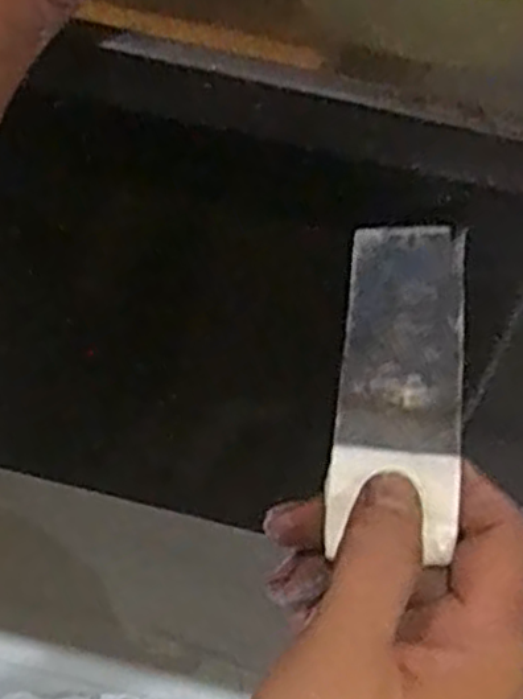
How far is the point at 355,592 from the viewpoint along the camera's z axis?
22.9 centimetres

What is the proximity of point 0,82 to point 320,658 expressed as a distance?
15.7 cm

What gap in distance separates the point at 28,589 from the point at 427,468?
836 mm

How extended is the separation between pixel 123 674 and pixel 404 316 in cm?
77.8

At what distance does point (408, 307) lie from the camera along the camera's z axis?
0.873 feet

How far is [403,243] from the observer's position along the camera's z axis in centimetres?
26.7

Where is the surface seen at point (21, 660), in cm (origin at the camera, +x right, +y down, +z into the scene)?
(-27.1, 35.2, 93.6)

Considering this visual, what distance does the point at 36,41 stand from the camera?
18.2 cm

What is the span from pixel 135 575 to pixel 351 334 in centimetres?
79.1

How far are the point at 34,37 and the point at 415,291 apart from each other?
0.437ft

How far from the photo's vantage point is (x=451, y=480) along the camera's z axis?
0.26m

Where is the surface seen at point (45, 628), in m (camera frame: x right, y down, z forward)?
(-0.250, 0.323, 0.963)

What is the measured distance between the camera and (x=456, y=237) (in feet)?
0.86

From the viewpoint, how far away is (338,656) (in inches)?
8.69

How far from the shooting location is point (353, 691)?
21.7cm

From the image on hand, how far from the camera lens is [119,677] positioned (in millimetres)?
919

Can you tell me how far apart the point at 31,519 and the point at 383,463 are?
84.5 cm

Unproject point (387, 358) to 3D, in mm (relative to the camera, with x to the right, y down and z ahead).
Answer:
(37, 3, 265)
